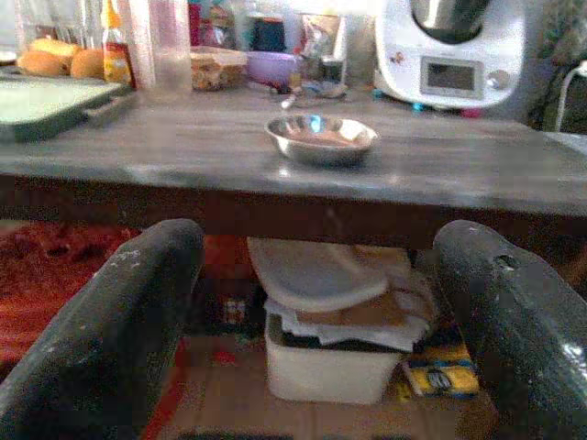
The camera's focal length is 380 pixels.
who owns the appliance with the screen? Can't tell from a photo.
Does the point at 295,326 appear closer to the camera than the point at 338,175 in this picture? no
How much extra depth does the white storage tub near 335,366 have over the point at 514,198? The white storage tub near 335,366 sits 0.430 meters further back.
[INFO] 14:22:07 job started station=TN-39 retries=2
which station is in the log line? The station is TN-39.
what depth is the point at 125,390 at The camera is 0.061 meters from the point at 125,390.
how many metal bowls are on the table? There is one metal bowl on the table.
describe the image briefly A cluttered kitchen table with a shallow metal dish, a white appliance and various containers on top, with a white tub and other items stored underneath, seen between two dark gripper fingers.
